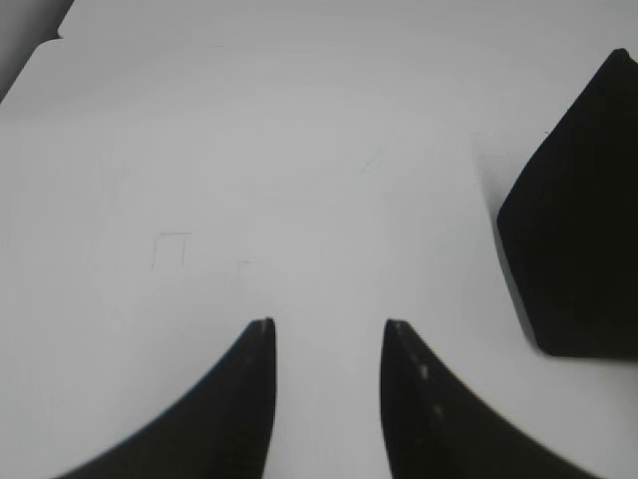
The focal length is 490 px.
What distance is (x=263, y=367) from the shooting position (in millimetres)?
98

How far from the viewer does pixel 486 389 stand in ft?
0.913

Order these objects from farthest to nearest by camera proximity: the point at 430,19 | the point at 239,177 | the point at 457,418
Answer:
the point at 430,19 > the point at 239,177 > the point at 457,418

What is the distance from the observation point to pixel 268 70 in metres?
0.473

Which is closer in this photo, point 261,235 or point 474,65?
point 261,235

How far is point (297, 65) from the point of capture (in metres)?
0.481

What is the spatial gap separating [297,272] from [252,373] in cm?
23.2

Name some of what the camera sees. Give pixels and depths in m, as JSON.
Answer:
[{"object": "black bag", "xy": [578, 229], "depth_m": 0.263}]

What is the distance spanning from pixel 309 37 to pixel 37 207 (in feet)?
1.022

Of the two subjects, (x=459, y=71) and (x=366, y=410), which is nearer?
(x=366, y=410)

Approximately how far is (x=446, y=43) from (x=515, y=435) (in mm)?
509

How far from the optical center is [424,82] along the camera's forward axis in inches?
18.48

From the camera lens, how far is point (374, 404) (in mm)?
268

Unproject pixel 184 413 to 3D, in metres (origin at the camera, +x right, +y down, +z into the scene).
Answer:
(-0.022, 0.030, 0.077)

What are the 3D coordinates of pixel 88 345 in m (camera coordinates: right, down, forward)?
(-0.134, 0.069, 0.283)

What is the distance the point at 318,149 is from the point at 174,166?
114 mm

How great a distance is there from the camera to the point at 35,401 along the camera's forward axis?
0.857 ft

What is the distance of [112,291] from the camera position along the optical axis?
1.005 feet
